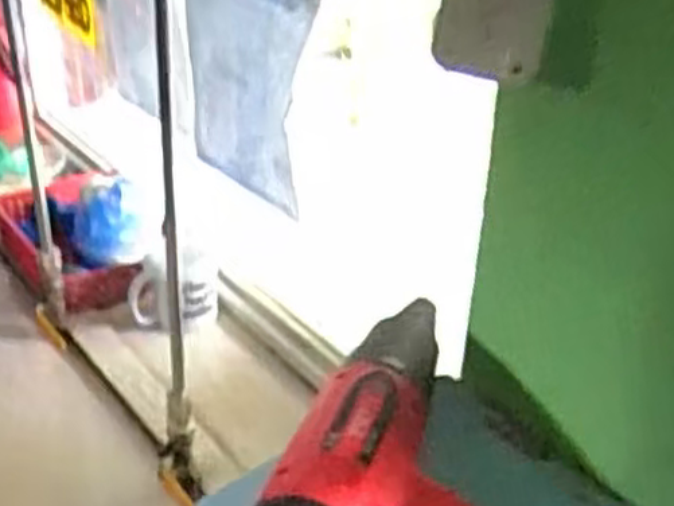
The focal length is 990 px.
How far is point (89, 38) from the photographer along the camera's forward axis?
144.0 cm

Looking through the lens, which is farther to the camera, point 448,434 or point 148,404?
point 148,404

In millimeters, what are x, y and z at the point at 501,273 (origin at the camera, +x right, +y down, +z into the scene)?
(108, 14, 688)

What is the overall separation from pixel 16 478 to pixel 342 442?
66.5 cm

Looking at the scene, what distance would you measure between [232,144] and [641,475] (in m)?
0.652

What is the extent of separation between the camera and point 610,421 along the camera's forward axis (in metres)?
0.695

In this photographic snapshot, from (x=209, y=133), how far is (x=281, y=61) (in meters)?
0.211

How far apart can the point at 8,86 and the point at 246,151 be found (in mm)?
564

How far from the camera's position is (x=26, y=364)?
3.790 ft

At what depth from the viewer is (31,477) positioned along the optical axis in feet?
3.590

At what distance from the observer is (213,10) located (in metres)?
1.124

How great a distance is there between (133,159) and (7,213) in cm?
24.8

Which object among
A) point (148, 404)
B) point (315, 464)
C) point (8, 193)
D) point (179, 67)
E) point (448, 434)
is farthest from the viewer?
point (8, 193)

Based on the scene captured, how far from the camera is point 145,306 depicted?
1279 millimetres

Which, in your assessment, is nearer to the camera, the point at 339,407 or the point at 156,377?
the point at 339,407

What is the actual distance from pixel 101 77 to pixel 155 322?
0.437 metres

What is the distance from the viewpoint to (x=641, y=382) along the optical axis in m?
0.672

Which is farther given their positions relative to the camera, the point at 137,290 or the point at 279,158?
the point at 137,290

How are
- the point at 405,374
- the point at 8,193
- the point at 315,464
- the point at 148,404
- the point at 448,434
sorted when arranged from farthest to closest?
the point at 8,193 → the point at 148,404 → the point at 448,434 → the point at 405,374 → the point at 315,464

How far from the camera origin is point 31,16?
4.908 ft

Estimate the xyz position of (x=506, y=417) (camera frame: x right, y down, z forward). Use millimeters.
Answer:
(116, 115, 707)

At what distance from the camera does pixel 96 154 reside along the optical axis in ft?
5.031

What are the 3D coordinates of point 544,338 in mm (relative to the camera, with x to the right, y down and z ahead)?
(139, 58, 698)
